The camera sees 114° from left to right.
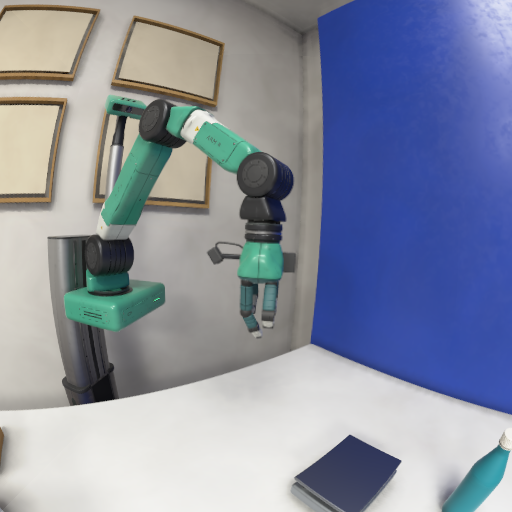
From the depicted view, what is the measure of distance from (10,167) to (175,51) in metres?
1.033

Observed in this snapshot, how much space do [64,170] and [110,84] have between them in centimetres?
48.5

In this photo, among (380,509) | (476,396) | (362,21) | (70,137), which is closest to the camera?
(380,509)

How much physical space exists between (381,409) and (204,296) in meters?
1.087

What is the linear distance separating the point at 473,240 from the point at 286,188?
552 millimetres

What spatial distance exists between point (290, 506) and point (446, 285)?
0.657 m

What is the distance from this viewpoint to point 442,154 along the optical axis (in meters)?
0.564

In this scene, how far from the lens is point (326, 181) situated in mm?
914

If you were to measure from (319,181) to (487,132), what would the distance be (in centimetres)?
125.4

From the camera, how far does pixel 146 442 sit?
0.410 m

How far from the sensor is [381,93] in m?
0.688

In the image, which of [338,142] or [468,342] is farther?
[338,142]

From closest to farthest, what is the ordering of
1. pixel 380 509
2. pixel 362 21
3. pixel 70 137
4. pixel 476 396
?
pixel 380 509, pixel 476 396, pixel 362 21, pixel 70 137

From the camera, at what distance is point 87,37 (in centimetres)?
74.7

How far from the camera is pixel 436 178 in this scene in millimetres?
590

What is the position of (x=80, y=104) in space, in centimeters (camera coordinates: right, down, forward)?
(-82.4, -71.2, 86.2)

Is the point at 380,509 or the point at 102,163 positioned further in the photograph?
the point at 102,163

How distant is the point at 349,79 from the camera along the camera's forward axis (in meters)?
0.778

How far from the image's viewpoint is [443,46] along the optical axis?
0.467 metres

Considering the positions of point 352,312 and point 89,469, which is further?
point 352,312

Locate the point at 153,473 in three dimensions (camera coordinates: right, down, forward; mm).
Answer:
(-191, 406, 331)

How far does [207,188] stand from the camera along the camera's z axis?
4.337 feet

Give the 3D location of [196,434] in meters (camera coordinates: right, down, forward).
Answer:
(-0.132, 0.395, 0.464)
